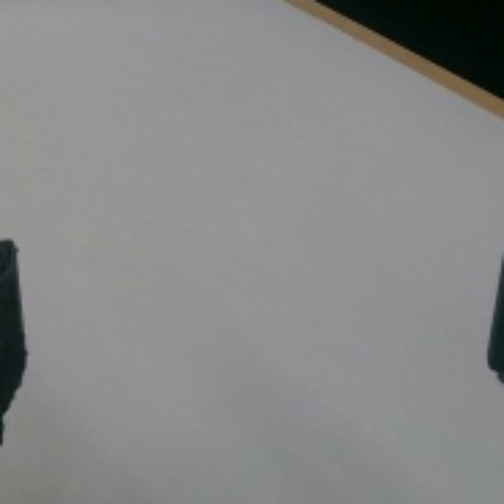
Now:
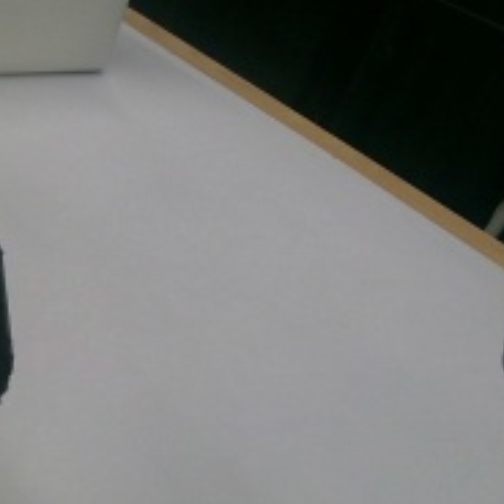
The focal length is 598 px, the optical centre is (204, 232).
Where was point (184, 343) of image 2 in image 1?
[188, 240]
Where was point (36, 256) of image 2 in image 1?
[16, 154]
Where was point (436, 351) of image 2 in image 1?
[480, 238]
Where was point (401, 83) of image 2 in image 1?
out of view
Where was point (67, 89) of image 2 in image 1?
out of view
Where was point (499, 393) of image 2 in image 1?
out of view
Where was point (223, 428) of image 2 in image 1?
[234, 330]
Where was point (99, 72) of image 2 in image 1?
out of view
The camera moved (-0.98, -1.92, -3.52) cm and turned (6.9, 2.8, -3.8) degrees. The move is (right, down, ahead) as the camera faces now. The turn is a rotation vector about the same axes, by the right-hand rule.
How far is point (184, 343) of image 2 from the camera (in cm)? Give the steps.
Match in image 1: (188, 240)
Lens distortion: small
Corrected for the turn = (188, 240) rotated by (-6.9, -2.8, 3.8) degrees = (155, 310)
Parallax in y = 310 - 343 = -33 px
Pixels from centre = 310 - 232 = 78 px
Depth = (focal length * move down - pixels from centre * move ahead) / parallax = (598 * (-1.92) - 78 * (-3.52)) / (-33) = (-1148.16 - (-274.56)) / (-33) = -873.6 / (-33) = 26.5 cm
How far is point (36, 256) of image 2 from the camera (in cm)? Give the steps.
Match in image 1: (16, 154)
Lens distortion: small
Corrected for the turn = (16, 154) rotated by (-6.9, -2.8, 3.8) degrees = (-11, 212)
Parallax in x = -11 - 36 = -47 px
Pixels from centre = -11 - 204 = -215 px
Depth = (focal length * move right - pixels from centre * move ahead) / parallax = (598 * (-0.98) - (-215) * (-3.52)) / (-47) = (-586.04 - 756.8) / (-47) = -1342.84 / (-47) = 28.6 cm
